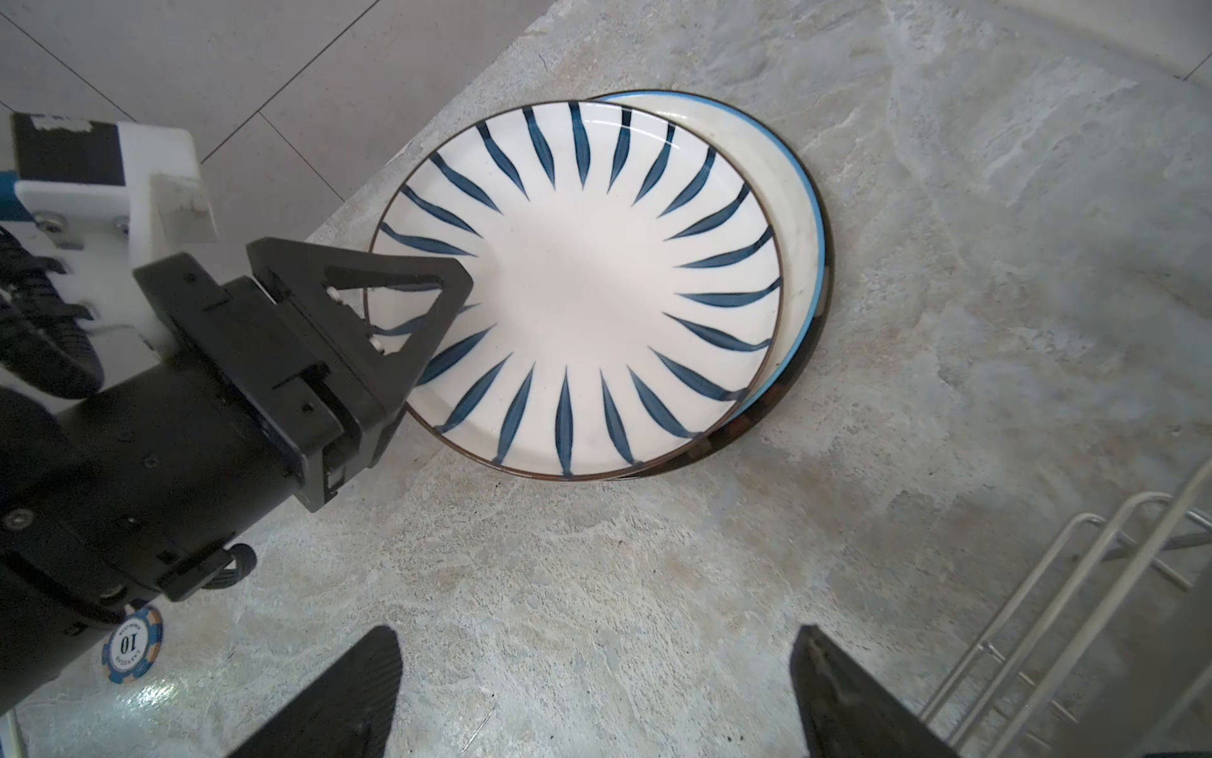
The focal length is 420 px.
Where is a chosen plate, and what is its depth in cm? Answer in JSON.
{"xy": [603, 225], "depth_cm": 25.4}
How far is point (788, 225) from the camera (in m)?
0.226
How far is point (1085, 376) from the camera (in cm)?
19.6
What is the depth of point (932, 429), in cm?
20.3
